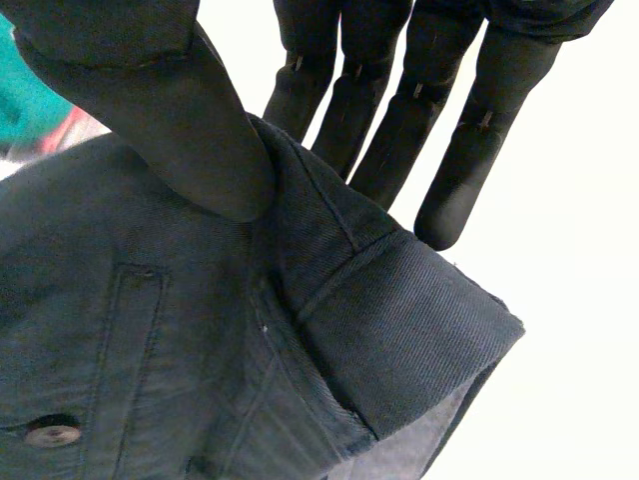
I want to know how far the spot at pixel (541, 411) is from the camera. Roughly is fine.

approx. 54 centimetres

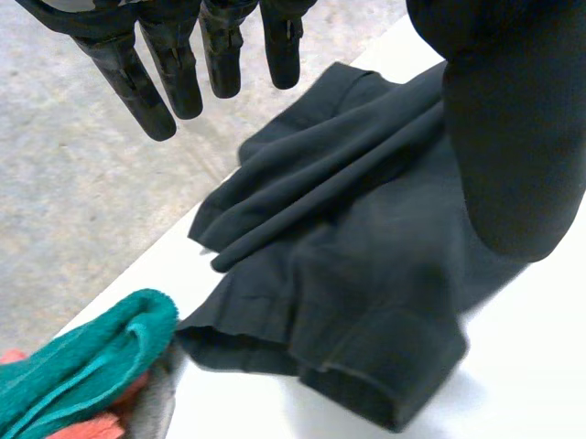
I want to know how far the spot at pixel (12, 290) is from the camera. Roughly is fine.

approx. 54 centimetres

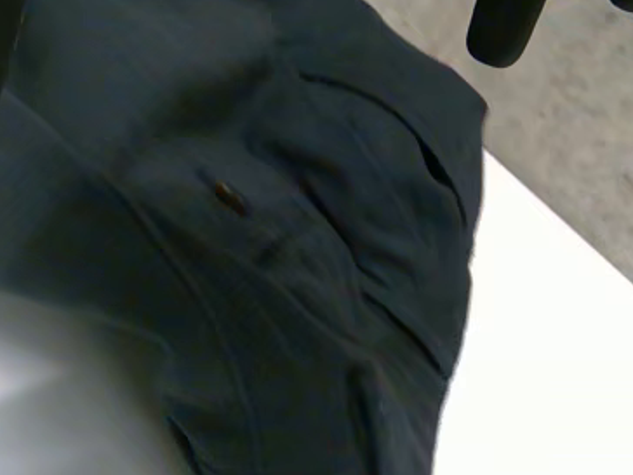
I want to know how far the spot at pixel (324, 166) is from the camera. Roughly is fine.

approx. 30 centimetres

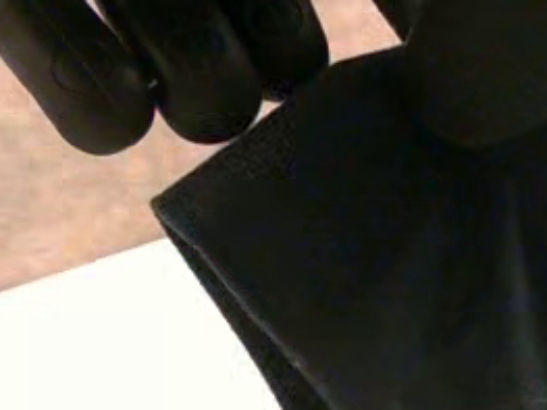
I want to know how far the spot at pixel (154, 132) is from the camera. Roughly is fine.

approx. 66 centimetres

